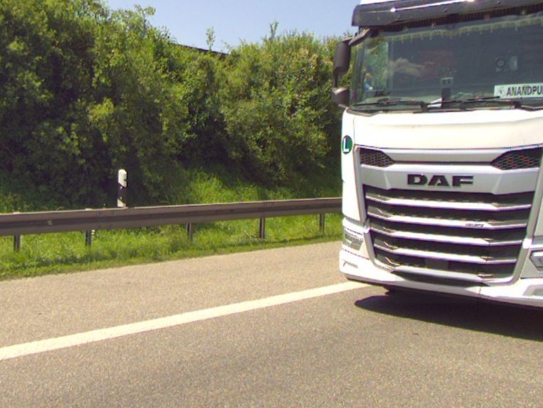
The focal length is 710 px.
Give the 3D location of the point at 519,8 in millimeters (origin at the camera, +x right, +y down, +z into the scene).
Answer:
(2168, -1711, 7045)

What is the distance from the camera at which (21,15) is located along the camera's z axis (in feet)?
44.8

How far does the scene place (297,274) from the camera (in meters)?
9.77

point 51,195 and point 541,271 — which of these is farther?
point 51,195

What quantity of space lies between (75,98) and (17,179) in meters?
2.15

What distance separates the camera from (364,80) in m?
8.00

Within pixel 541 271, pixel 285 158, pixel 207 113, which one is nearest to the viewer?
pixel 541 271

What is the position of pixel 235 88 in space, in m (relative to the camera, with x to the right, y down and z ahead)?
(-1.11, -3.36, 21.60)

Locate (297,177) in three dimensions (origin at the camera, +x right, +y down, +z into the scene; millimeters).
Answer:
(650, -717, 20396)

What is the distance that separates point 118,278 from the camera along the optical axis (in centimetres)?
869

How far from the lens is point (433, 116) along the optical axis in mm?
7355

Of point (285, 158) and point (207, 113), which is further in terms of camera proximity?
point (285, 158)

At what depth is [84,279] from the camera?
28.5 feet

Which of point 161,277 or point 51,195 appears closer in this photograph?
point 161,277

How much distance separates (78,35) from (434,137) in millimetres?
9736

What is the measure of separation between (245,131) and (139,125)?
5629mm

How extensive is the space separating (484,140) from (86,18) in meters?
10.7

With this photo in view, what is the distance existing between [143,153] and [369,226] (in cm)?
741

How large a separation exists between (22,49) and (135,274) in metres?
6.44

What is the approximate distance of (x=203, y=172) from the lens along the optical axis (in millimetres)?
18182

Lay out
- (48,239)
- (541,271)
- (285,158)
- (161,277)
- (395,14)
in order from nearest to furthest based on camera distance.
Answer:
(541,271) → (395,14) → (161,277) → (48,239) → (285,158)

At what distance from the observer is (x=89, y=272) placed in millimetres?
9169

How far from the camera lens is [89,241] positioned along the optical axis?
10.6 metres
